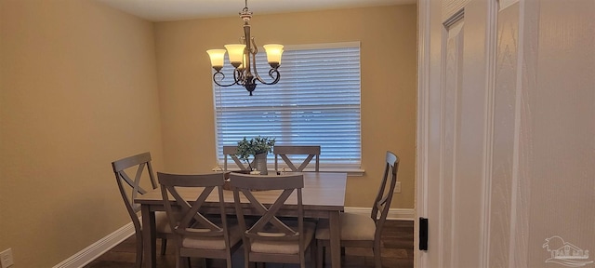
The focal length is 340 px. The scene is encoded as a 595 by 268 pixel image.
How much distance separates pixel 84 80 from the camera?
2.97 m

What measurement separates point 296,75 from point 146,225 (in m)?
2.17

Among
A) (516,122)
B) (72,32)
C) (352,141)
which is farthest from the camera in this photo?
(352,141)

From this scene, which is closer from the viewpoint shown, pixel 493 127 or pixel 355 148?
pixel 493 127

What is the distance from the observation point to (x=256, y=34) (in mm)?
3752

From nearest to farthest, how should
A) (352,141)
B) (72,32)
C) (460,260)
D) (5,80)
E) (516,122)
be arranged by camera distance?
(516,122) → (460,260) → (5,80) → (72,32) → (352,141)

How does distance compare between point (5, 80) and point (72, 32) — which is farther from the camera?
point (72, 32)

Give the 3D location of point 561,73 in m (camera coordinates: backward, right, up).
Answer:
(-0.39, 0.30, 0.07)

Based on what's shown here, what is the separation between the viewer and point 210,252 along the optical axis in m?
2.26

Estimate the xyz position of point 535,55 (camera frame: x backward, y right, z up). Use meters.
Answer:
(-0.44, 0.31, 0.10)

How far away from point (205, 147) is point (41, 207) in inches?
68.2

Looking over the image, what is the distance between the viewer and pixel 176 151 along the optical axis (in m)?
4.09

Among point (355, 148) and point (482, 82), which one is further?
point (355, 148)

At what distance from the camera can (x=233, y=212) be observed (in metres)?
2.29

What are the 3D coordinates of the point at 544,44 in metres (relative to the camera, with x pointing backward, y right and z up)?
(-0.42, 0.31, 0.11)

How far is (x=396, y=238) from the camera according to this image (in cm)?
332

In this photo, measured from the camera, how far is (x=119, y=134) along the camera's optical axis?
3408 millimetres

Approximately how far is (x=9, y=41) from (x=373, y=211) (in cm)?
287

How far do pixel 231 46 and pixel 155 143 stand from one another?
83.3 inches

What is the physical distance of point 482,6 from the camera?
1.94 feet

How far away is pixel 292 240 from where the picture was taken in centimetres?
216

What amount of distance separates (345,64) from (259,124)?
1.18m

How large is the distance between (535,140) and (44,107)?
10.2 feet
